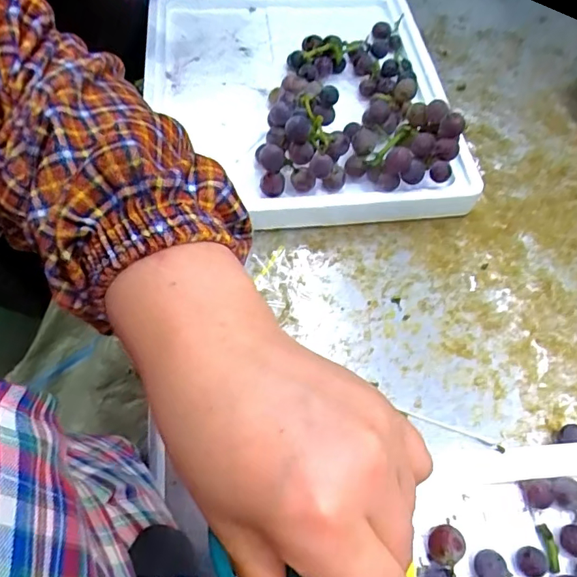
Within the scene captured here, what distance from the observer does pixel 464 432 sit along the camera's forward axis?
18.08 inches

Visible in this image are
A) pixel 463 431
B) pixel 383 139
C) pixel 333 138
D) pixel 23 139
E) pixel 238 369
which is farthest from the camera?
pixel 383 139

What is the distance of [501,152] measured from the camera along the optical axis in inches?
24.72

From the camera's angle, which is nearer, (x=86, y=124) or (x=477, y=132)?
(x=86, y=124)

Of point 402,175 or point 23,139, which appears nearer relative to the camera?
point 23,139

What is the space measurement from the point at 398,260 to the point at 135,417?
0.393 m

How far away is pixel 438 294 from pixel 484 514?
0.215 m

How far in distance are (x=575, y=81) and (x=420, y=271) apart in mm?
352

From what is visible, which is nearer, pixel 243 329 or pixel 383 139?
pixel 243 329

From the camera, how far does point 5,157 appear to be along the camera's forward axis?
230 millimetres

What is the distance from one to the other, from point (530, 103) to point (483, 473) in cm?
49.1

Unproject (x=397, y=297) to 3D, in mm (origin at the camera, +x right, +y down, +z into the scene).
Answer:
(114, 10, 527)

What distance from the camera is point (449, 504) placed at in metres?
0.414

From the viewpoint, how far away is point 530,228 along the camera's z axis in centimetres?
56.7

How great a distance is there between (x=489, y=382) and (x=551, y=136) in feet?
1.158

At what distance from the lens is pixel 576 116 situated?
0.649 m

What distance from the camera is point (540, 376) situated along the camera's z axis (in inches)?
19.07

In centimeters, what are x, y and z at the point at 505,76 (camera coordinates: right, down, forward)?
(29.7, -29.0, 69.0)

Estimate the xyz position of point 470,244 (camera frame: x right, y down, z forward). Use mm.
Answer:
(203, -49, 561)

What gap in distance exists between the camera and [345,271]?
1.788ft

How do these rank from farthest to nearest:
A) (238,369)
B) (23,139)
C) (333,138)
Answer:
(333,138) → (23,139) → (238,369)

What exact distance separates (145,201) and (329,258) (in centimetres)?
36.7

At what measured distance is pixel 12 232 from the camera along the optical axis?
0.829ft
